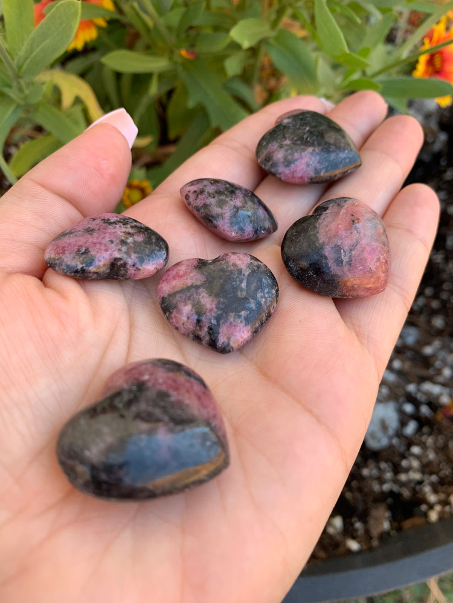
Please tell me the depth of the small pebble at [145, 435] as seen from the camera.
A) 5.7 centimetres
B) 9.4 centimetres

B

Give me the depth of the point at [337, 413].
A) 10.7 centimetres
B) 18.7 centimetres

A

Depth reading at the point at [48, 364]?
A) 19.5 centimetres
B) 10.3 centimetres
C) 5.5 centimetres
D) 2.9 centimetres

B

